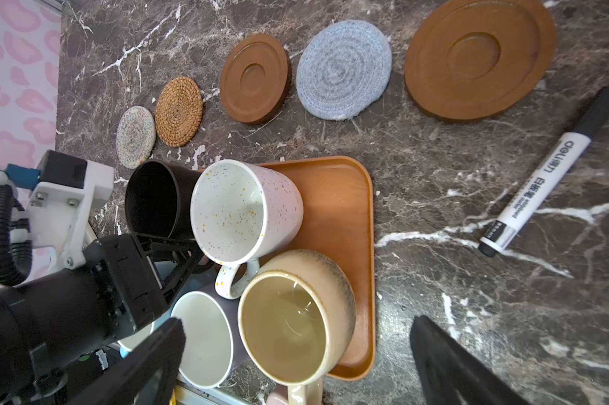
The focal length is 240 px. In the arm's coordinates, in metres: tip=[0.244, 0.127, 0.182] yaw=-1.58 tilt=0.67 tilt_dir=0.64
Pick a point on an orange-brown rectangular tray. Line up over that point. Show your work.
Orange-brown rectangular tray: at (343, 222)
Where the gripper would land: (365, 257)
Error right in the image: about -0.023 m
Error up in the image: about 0.034 m
Image right, in the arm's axes = (cos(yaw), sin(yaw)) = (cos(-1.58), sin(-1.58)) = (-0.009, -1.000)
Image up, in the arm's axes = (-sin(yaw), cos(yaw)) = (1.000, -0.009)
Move = error right * image right + error up * image up = -0.023 * (-0.009, -1.000) + 0.034 * (1.000, -0.009) = (0.034, 0.023) m
Goal = tip + move = (0.244, 0.127) + (0.034, 0.023) = (0.278, 0.150) m
Distance to move = sqrt(0.034^2 + 0.023^2) = 0.041 m
Lined up already (within 0.02 m)? 0.041 >= 0.02, so no
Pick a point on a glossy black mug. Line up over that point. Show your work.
Glossy black mug: at (154, 199)
Where the gripper would land: (365, 257)
Error right in the image: about -0.241 m
Error up in the image: about 0.057 m
Image right, in the arm's axes = (cos(yaw), sin(yaw)) = (cos(-1.58), sin(-1.58)) = (-0.009, -1.000)
Image up, in the arm's axes = (-sin(yaw), cos(yaw)) = (1.000, -0.009)
Move = error right * image right + error up * image up = -0.241 * (-0.009, -1.000) + 0.057 * (1.000, -0.009) = (0.059, 0.240) m
Goal = tip + move = (0.244, 0.127) + (0.059, 0.240) = (0.303, 0.367) m
Distance to move = sqrt(0.059^2 + 0.240^2) = 0.247 m
Lined up already (within 0.02 m)? 0.247 >= 0.02, so no
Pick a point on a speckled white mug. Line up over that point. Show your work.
Speckled white mug: at (229, 211)
Where the gripper would land: (365, 257)
Error right in the image: about -0.147 m
Error up in the image: about 0.044 m
Image right, in the arm's axes = (cos(yaw), sin(yaw)) = (cos(-1.58), sin(-1.58)) = (-0.009, -1.000)
Image up, in the arm's axes = (-sin(yaw), cos(yaw)) = (1.000, -0.009)
Move = error right * image right + error up * image up = -0.147 * (-0.009, -1.000) + 0.044 * (1.000, -0.009) = (0.045, 0.147) m
Goal = tip + move = (0.244, 0.127) + (0.045, 0.147) = (0.289, 0.274) m
Distance to move = sqrt(0.045^2 + 0.147^2) = 0.154 m
Lined up already (within 0.02 m)? 0.154 >= 0.02, so no
